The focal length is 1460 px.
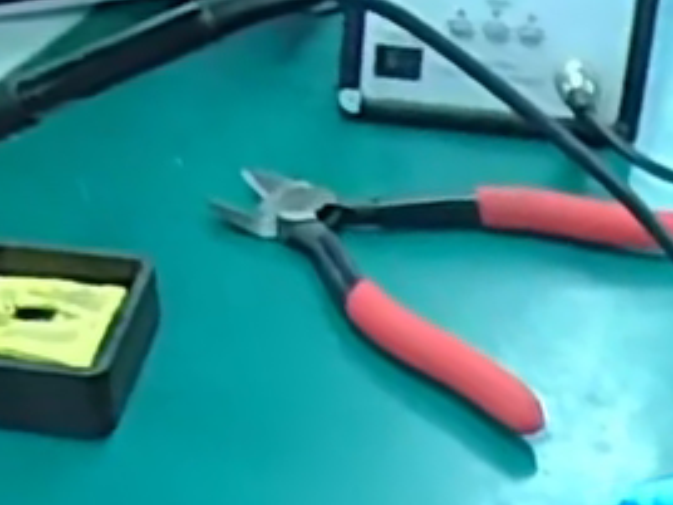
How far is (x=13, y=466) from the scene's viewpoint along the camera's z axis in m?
0.44

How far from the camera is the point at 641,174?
0.56 meters

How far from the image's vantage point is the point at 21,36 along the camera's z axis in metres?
0.72

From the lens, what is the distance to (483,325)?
1.740 feet

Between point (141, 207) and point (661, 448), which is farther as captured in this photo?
point (141, 207)

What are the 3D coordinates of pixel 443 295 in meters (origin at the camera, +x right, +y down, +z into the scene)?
(0.040, 0.016, 0.544)

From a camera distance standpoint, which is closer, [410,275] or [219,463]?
[219,463]

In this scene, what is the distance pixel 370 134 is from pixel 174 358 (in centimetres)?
20.4

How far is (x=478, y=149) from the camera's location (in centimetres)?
65.2

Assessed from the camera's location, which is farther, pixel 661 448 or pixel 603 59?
pixel 603 59

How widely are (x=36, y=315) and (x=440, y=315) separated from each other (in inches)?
5.73

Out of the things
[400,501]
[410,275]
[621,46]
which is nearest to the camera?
[400,501]

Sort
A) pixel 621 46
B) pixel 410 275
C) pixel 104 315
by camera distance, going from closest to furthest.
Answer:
1. pixel 104 315
2. pixel 410 275
3. pixel 621 46

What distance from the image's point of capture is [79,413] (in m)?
0.45

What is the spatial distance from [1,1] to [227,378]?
0.32m

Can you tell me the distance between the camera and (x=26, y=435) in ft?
1.49

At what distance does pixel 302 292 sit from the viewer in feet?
1.76

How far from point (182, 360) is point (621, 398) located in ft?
0.48

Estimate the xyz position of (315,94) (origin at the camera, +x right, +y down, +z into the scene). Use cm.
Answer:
(-1.0, -7.4, 67.8)

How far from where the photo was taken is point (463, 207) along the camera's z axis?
57.1cm

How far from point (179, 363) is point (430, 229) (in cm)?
13.3

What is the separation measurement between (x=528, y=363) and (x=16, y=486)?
0.585 feet

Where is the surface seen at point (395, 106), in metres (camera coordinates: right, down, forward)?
(0.026, -0.065, 0.647)
